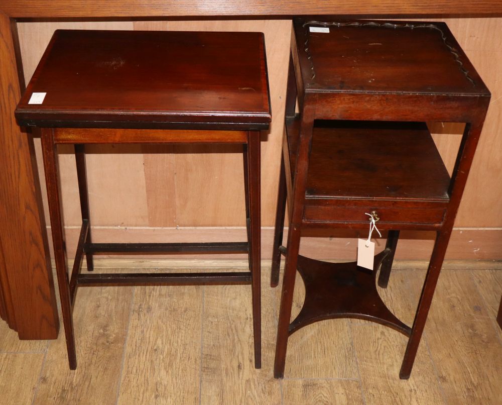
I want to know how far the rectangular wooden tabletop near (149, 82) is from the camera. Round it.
6 feet
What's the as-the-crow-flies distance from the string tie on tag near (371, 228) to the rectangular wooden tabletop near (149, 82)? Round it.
2 feet
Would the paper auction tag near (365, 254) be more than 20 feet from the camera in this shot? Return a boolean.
False
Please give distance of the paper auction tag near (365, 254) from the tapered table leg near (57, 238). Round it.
2 feet
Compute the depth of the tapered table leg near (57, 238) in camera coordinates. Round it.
7 feet
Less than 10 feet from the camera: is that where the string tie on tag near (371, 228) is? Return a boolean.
True
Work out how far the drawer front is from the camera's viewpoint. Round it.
6 feet
